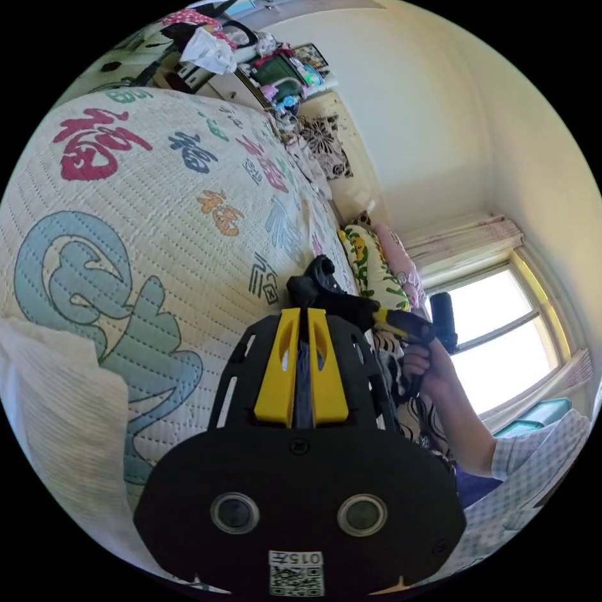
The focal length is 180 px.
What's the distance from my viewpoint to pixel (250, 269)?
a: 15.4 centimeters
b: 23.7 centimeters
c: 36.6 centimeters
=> b
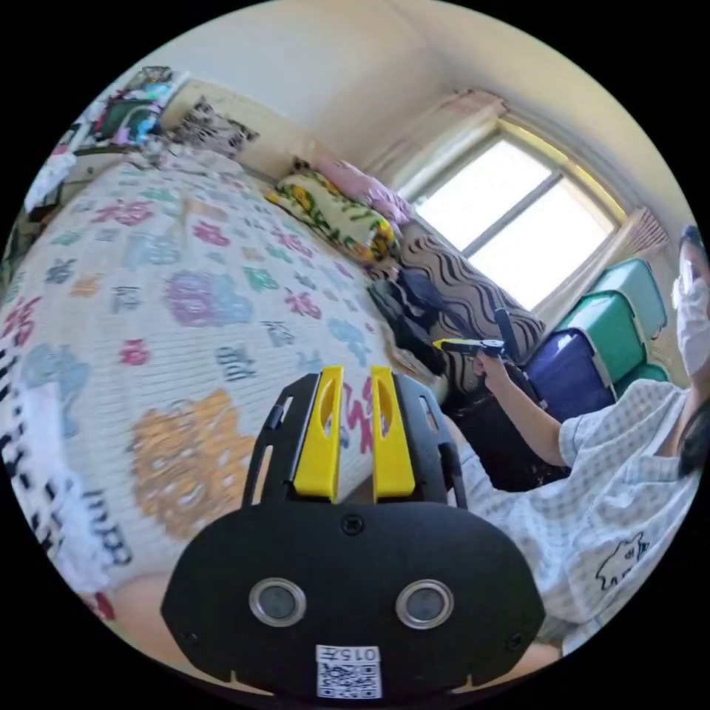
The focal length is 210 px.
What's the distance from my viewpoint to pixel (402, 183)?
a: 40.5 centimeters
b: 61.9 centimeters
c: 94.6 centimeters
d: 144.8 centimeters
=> d
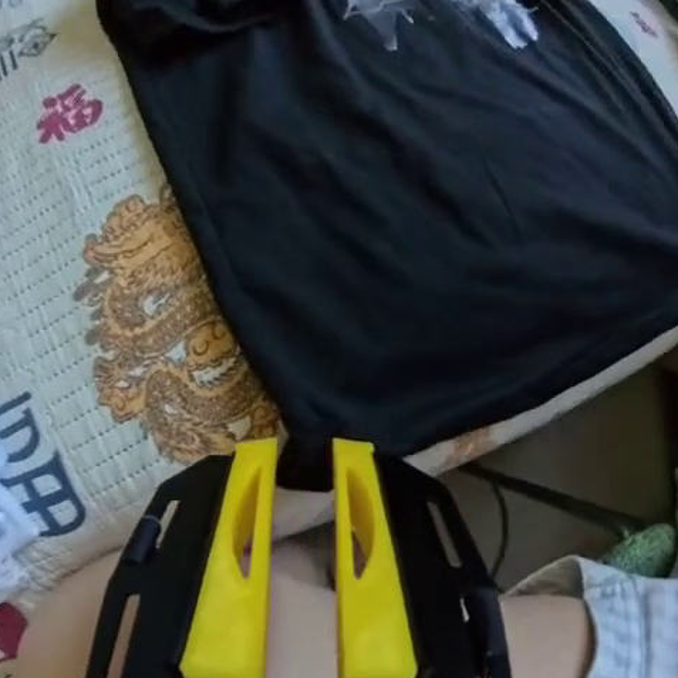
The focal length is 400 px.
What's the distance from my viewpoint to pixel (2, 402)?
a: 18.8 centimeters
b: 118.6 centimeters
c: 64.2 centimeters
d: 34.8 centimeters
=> a
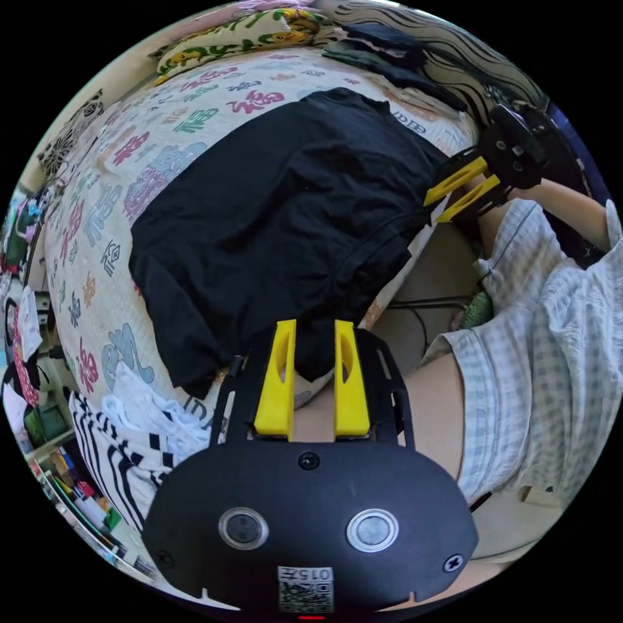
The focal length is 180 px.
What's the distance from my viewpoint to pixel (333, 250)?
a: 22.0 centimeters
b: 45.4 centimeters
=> a
